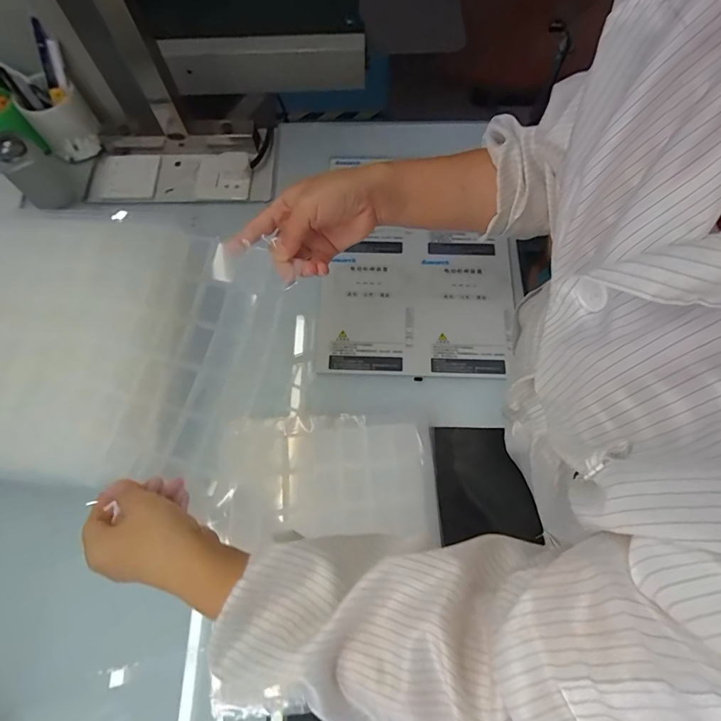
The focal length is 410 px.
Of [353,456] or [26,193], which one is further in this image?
[26,193]

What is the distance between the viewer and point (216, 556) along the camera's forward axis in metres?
0.28

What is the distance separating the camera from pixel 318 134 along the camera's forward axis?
703 millimetres

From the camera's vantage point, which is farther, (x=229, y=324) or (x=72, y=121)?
(x=72, y=121)

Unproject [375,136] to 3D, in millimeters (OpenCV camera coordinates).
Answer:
(27, -410, 755)

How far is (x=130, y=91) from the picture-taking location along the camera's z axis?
70.0cm

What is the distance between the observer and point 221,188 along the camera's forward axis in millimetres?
663

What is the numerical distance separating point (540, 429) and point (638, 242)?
19.8 centimetres

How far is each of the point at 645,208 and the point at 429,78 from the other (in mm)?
1248

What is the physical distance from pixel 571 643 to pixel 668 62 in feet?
0.88

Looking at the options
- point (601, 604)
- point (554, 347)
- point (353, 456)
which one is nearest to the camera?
point (601, 604)

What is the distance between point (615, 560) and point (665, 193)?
159 mm

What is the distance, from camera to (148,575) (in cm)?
27.9

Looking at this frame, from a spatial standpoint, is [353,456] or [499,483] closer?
[353,456]

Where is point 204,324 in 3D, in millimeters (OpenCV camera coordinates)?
(-152, -35, 401)

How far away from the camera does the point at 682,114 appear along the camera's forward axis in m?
0.20

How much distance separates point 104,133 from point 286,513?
0.70 m

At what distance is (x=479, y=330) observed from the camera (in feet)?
1.86

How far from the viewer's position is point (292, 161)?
0.69 m

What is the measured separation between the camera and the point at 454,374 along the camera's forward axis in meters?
0.54

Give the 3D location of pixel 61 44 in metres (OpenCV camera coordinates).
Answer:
(-0.437, -0.462, 0.604)

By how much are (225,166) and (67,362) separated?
1.361 feet

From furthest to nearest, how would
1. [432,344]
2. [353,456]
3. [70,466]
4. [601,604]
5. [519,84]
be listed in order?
[519,84] → [432,344] → [353,456] → [70,466] → [601,604]
